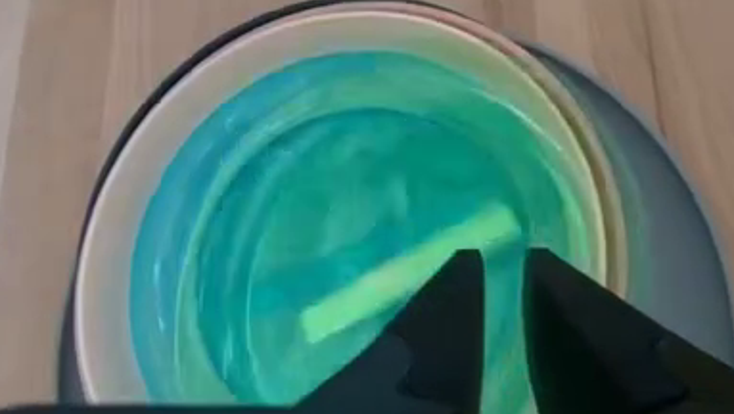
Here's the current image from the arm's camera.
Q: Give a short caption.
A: Gripper above stacked round dishes
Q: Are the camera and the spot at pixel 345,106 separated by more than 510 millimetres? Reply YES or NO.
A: NO
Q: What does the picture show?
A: A dark gripper reaches over a stack of round dishes on a wooden surface, with a bright green strip lying in the blue-green top one.
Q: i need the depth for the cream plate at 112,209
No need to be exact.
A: That's 242 millimetres.
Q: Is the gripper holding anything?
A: No, the dark gripper fingers are open and don't appear to be holding anything.
